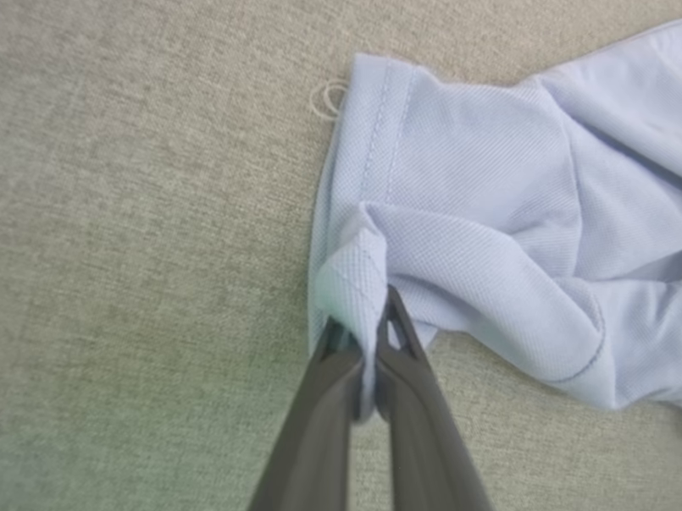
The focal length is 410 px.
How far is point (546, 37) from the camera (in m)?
0.155
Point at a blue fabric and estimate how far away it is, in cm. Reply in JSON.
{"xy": [521, 199], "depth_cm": 13.4}
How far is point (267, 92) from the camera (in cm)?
11.5
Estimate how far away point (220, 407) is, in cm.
10.7
